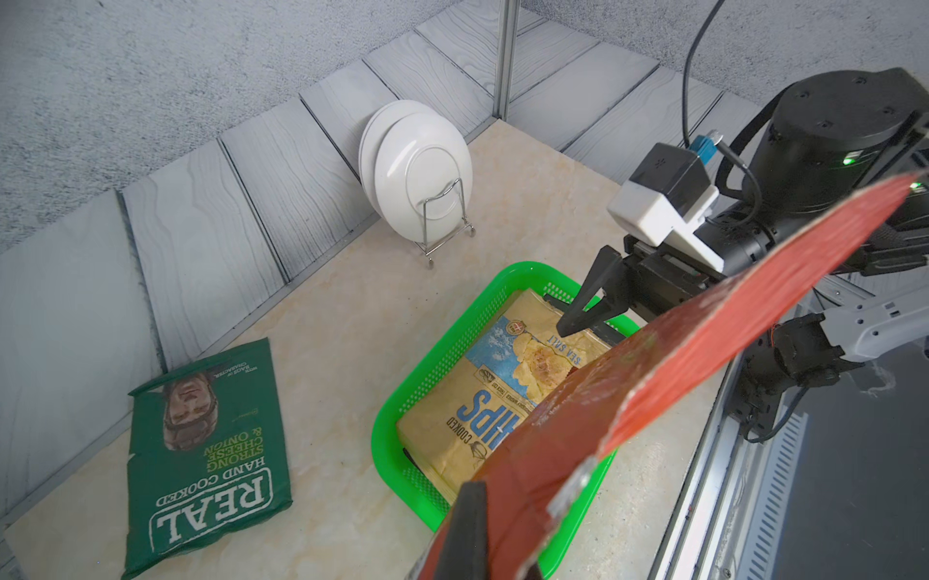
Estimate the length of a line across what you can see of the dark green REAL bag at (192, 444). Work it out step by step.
Actual size ≈ 24.4 cm
Edge pixels: (180, 369), (209, 543)
Size in pixels = sqrt((209 - 180)^2 + (543 - 369)^2) = 176 px
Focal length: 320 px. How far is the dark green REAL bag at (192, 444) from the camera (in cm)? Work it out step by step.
Distance from the camera = focal length * actual size / size in pixels = 320 * 24.4 / 176 = 44.4 cm
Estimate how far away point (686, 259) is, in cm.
22.7
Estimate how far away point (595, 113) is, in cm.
75.9
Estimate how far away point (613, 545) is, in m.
0.438
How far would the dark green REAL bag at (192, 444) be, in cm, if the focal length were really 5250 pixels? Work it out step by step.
Distance from the camera = focal length * actual size / size in pixels = 5250 * 24.4 / 176 = 727.8 cm
